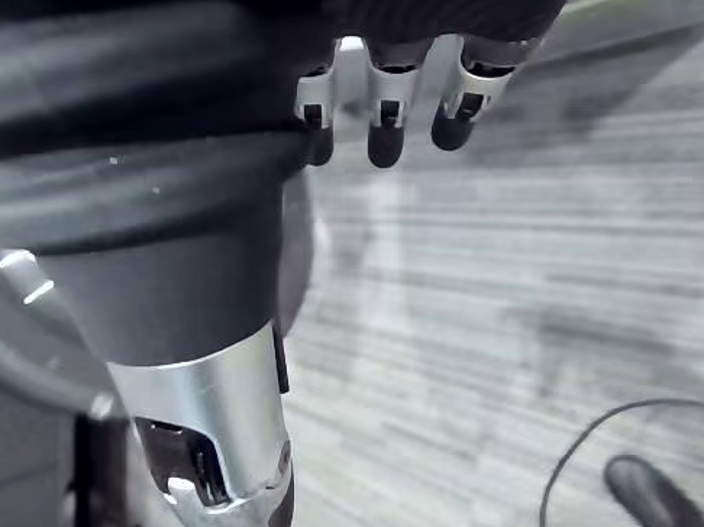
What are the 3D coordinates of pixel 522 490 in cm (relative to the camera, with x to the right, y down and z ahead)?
(24.0, 32.2, 64.5)

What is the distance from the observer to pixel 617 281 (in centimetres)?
57.6

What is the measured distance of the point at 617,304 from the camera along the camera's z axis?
57.6 centimetres

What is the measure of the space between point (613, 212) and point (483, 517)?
47.6cm

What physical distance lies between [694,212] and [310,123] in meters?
0.55

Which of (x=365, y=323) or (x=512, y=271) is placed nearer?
(x=512, y=271)

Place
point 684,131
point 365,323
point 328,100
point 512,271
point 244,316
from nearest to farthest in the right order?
point 244,316
point 328,100
point 684,131
point 512,271
point 365,323

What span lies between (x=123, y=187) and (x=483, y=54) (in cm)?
8.6

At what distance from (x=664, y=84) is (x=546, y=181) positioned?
0.523 ft

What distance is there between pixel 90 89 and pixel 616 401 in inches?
26.36

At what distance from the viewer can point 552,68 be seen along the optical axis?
23.99 inches

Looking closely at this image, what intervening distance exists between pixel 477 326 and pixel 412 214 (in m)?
0.21

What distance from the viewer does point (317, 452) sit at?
0.88 m

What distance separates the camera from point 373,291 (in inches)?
31.28

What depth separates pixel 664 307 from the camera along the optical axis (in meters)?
0.55

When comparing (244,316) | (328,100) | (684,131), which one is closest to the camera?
(244,316)

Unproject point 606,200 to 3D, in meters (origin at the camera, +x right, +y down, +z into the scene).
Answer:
(0.317, -0.079, 0.581)

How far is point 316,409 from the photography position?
0.88 meters

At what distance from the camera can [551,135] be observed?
2.017 ft

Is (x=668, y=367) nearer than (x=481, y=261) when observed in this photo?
Yes

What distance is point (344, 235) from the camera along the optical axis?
83.3 centimetres

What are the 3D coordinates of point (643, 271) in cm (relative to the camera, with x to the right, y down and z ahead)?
(34.8, 1.0, 56.0)
